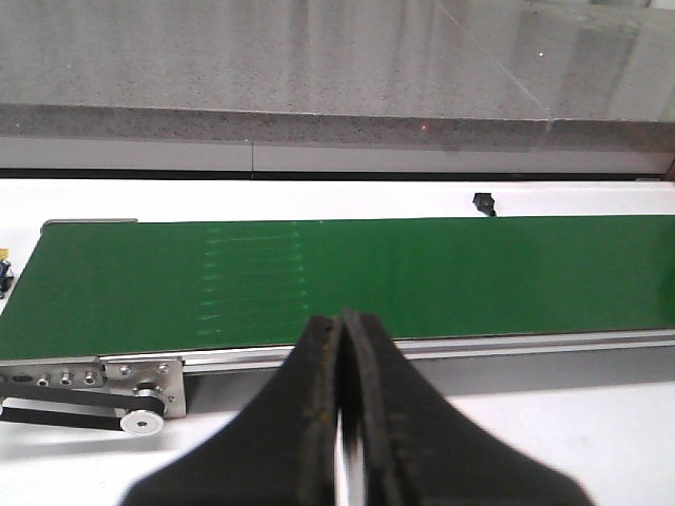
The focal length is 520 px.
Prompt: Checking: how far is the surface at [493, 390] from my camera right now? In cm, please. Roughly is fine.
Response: Approximately 44 cm.

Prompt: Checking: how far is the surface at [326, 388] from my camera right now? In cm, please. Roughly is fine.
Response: Approximately 8 cm.

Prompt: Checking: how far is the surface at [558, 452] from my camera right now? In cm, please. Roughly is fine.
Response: Approximately 39 cm.

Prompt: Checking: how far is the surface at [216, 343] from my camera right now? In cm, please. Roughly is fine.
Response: Approximately 36 cm.

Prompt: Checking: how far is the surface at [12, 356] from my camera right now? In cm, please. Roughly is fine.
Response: Approximately 34 cm.

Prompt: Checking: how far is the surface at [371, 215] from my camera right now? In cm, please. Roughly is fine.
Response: Approximately 62 cm.

